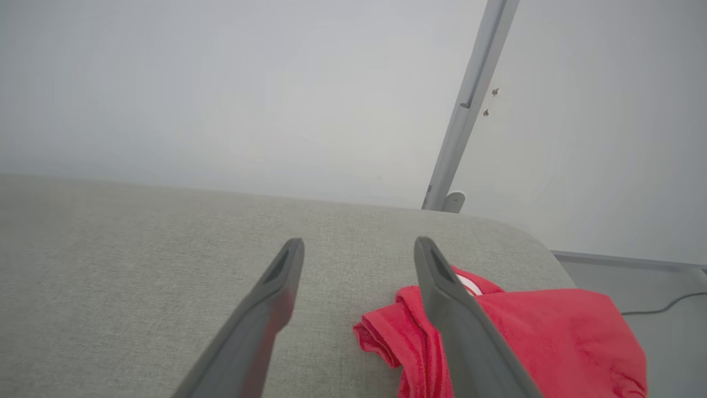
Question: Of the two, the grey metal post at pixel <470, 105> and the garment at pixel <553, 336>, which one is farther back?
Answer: grey metal post

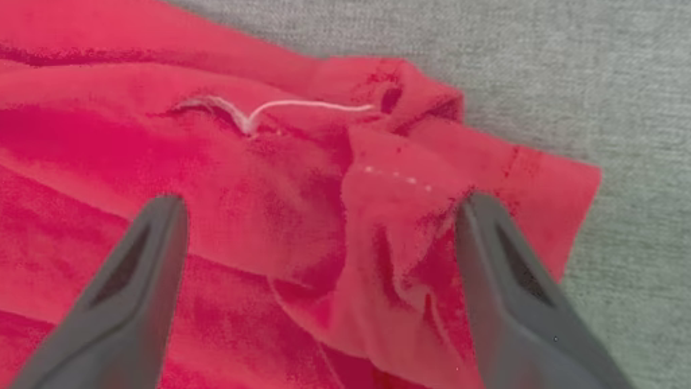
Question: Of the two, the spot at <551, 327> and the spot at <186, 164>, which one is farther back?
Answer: spot at <186, 164>

